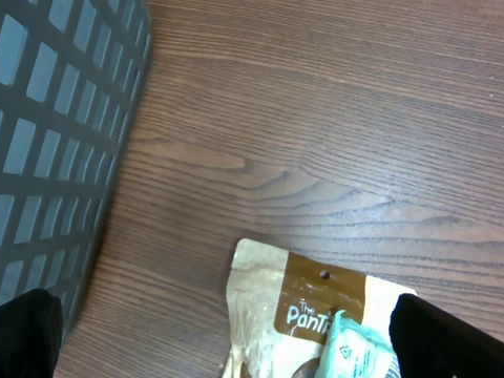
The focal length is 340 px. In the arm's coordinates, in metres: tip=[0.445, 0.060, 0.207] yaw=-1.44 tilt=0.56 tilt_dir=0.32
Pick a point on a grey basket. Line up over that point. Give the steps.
Grey basket: pixel (0, 158)
Spot straight below the gripper: (247, 250)
Gap right in the picture ≈ -0.100 m
Gap up in the picture ≈ 0.052 m
Picture right, in the arm's axes = (cos(yaw), sin(yaw)) = (cos(-1.44), sin(-1.44)) = (0.130, -0.991)
Picture up, in the arm's axes = (-sin(yaw), cos(yaw)) = (0.991, 0.130)
Move = gap right × picture right + gap up × picture up = -0.100 × (0.130, -0.991) + 0.052 × (0.991, 0.130) = (0.039, 0.106) m
Target = tip + move = (0.445, 0.060) + (0.039, 0.106) = (0.484, 0.166) m
Length of the move = √(0.039² + 0.106²) = 0.113 m
Lined up before the move (within 0.02 m)? 0.113 ≥ 0.02, so no
